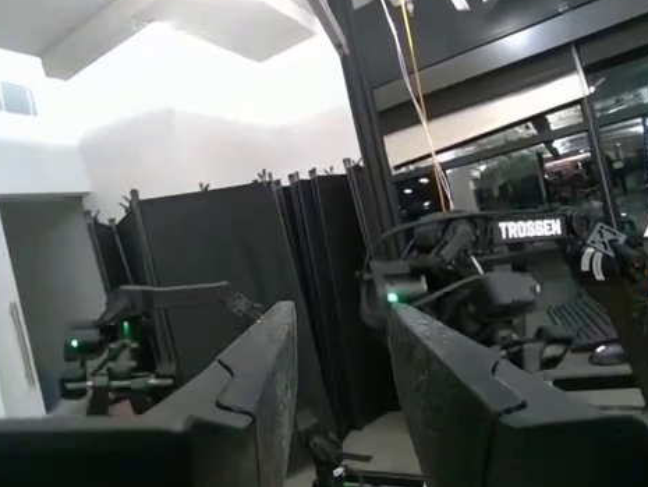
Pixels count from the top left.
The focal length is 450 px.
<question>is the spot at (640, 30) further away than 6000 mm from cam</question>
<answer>no</answer>
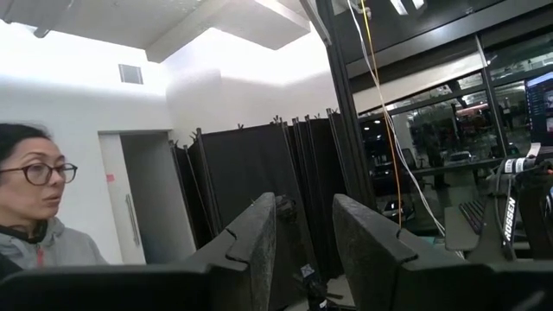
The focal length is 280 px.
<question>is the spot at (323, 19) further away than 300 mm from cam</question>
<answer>yes</answer>
